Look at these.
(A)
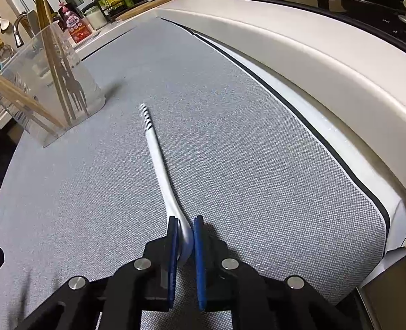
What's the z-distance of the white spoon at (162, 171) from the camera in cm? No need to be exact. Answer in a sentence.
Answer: The camera's distance to the white spoon at (162, 171) comes out to 17 cm.
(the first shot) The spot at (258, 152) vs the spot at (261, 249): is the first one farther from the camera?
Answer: Yes.
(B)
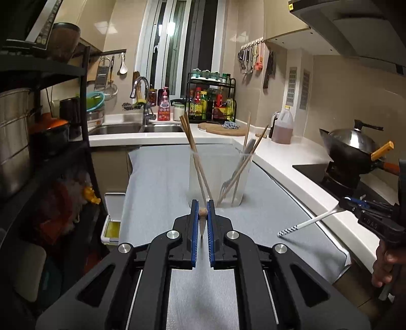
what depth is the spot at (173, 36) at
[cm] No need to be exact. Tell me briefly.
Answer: The camera depth at the spot at (173, 36) is 106 cm.
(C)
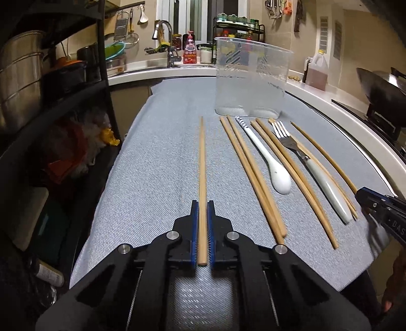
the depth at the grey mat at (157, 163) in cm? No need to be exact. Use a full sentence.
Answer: Along the camera's viewing axis, the grey mat at (157, 163) is 18 cm out.
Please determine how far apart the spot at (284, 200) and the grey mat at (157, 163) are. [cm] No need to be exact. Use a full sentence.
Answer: In the real scene, the spot at (284, 200) and the grey mat at (157, 163) are separated by 15 cm, point to point.
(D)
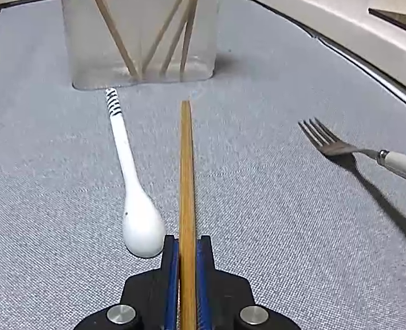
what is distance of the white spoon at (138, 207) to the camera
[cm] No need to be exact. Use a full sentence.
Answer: In this image, the depth of the white spoon at (138, 207) is roughly 18 cm.
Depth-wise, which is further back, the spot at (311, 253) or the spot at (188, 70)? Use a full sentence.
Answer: Of the two, the spot at (311, 253) and the spot at (188, 70), the farther is the spot at (188, 70).
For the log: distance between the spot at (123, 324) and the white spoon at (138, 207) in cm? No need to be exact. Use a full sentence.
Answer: The direct distance between the spot at (123, 324) and the white spoon at (138, 207) works out to 11 cm.
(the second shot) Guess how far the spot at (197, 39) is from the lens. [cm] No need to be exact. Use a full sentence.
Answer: The range from the camera to the spot at (197, 39) is 112 cm.
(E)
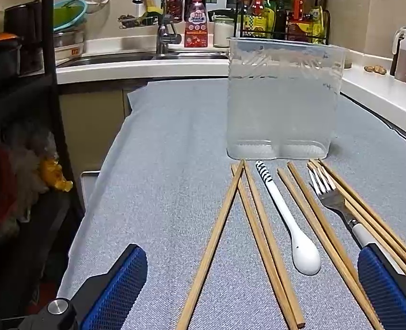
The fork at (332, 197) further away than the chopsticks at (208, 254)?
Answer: Yes.
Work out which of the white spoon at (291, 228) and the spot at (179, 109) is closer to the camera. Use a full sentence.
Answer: Between the white spoon at (291, 228) and the spot at (179, 109), the one that comes first in depth is the white spoon at (291, 228).
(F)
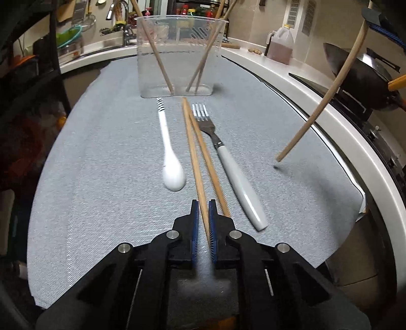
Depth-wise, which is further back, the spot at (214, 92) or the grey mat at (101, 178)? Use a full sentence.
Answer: Between the spot at (214, 92) and the grey mat at (101, 178), the greater distance from the camera belongs to the spot at (214, 92).
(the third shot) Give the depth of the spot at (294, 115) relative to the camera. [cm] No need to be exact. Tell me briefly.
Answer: The camera depth at the spot at (294, 115) is 33 cm.
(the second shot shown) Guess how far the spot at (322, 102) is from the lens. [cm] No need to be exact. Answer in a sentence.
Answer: The camera's distance to the spot at (322, 102) comes out to 77 cm.
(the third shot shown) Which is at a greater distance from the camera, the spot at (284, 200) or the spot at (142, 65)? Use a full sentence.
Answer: When the spot at (284, 200) and the spot at (142, 65) are compared by camera distance, the farther is the spot at (142, 65).
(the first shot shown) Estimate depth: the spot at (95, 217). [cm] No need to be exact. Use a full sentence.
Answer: The distance between the lens and the spot at (95, 217) is 16 cm.
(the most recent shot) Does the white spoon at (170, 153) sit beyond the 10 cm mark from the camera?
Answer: Yes.
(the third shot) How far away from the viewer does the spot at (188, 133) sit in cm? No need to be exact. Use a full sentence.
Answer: From the lens, the spot at (188, 133) is about 23 cm away.
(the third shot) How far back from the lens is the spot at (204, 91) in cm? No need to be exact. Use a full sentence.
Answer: In camera coordinates, the spot at (204, 91) has a depth of 44 cm.
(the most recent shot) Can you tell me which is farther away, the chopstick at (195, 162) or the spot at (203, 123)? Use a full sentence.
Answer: In terms of distance to the camera, between the chopstick at (195, 162) and the spot at (203, 123) the larger belongs to the spot at (203, 123).
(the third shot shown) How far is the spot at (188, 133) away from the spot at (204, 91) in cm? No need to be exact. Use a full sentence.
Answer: The segment joining the spot at (188, 133) and the spot at (204, 91) has a length of 28 cm.
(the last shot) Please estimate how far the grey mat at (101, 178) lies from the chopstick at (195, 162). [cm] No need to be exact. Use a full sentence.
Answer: The Euclidean distance from the grey mat at (101, 178) to the chopstick at (195, 162) measures 10 cm.
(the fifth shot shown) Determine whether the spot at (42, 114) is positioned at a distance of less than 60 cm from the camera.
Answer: No.
